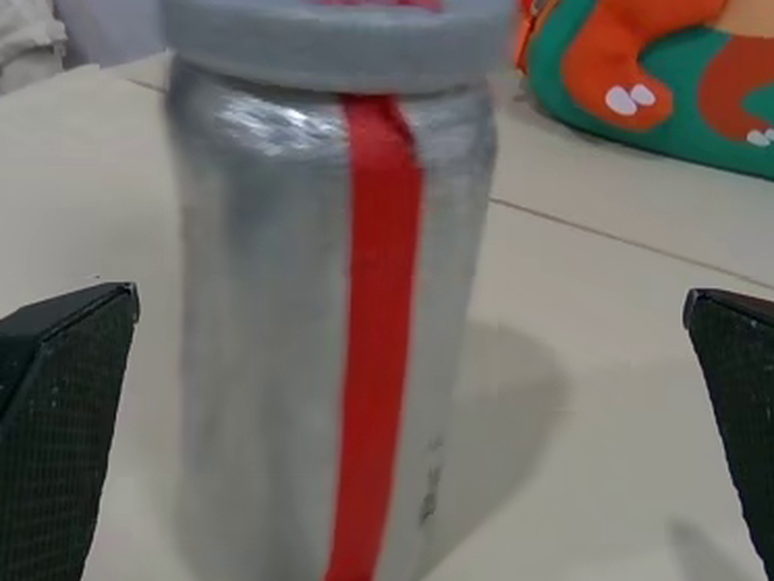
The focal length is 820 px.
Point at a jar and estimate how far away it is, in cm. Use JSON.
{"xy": [335, 310], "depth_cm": 11.5}
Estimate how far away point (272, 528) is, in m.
0.140
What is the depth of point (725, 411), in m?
0.096
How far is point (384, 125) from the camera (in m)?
0.106
